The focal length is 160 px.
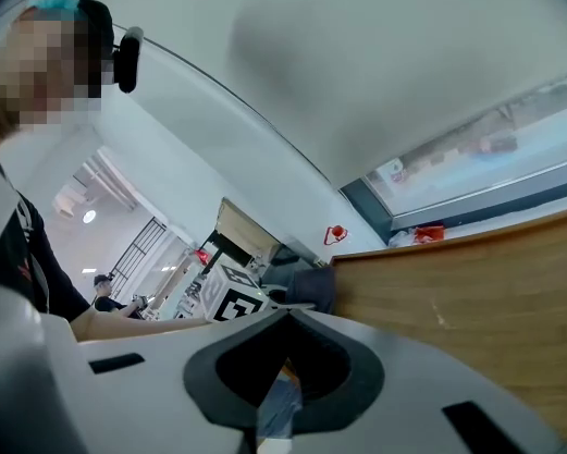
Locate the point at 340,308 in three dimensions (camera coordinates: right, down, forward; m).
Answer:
(0.117, 0.171, 0.308)

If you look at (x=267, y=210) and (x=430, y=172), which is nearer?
(x=267, y=210)

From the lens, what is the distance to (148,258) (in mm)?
5582

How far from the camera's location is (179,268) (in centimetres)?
564.0

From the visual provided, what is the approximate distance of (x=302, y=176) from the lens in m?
0.50

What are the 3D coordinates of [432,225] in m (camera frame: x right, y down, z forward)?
(0.538, -0.006, 0.465)

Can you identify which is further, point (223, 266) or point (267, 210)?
point (267, 210)

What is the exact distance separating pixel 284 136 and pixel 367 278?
17.62 inches

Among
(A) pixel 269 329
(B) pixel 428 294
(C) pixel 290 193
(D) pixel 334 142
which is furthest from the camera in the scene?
(C) pixel 290 193

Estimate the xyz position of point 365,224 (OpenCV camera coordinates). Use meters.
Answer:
(0.311, -0.009, 0.582)

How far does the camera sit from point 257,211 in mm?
448

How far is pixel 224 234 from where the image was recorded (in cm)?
60.1

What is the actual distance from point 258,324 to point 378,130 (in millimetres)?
417

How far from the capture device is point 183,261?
5740 millimetres

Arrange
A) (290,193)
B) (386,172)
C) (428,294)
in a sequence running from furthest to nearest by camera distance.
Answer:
1. (386,172)
2. (290,193)
3. (428,294)

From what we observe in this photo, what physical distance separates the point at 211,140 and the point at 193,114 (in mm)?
112

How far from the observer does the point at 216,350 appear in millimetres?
57

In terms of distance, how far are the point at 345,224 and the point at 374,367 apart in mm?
531

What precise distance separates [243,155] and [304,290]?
14.94 inches

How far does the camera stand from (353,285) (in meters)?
0.32

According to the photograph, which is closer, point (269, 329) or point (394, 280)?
point (269, 329)

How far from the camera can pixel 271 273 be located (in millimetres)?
398

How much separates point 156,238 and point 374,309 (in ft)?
25.52
